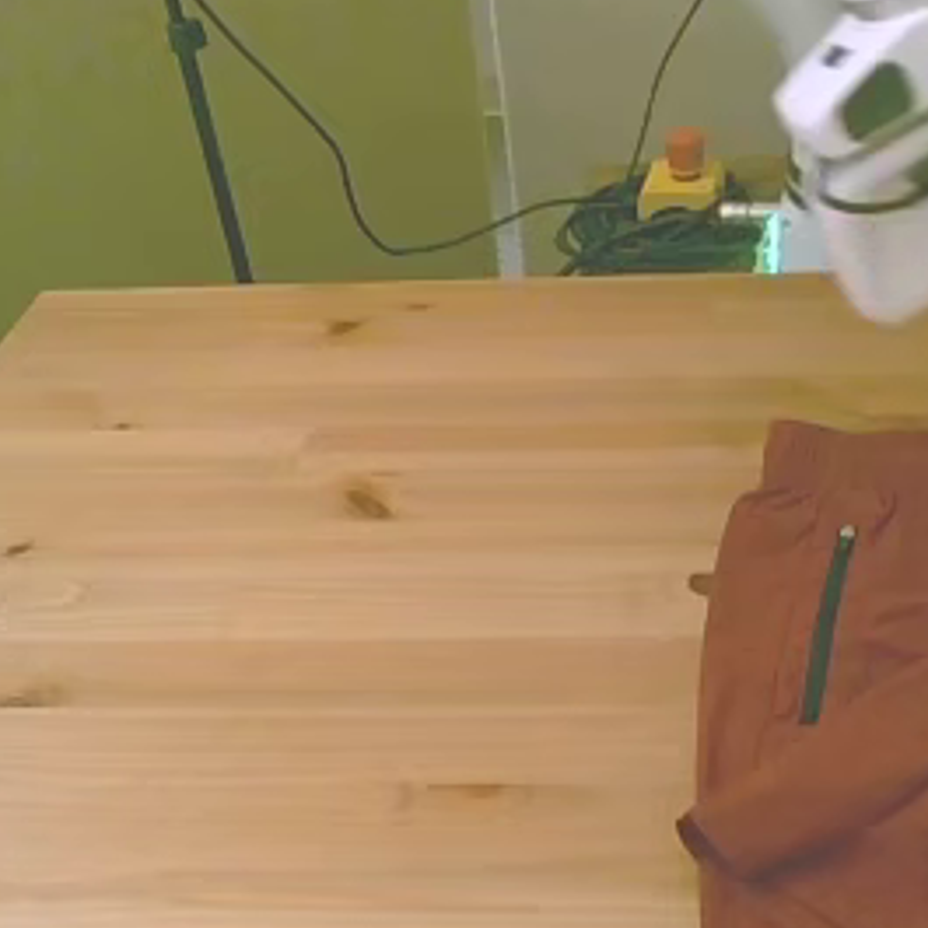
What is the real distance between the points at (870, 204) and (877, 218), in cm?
0.7
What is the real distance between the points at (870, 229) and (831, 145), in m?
0.045
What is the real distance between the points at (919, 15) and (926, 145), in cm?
5.4
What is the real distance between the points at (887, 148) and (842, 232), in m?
0.038
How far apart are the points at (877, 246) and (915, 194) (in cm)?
2.6
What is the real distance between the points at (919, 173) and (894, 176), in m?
0.010
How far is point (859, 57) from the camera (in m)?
0.540
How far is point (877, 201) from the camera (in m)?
0.564
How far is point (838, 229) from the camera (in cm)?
56.0
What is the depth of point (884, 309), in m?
0.581
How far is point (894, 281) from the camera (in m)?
0.577
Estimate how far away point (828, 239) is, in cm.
56.4
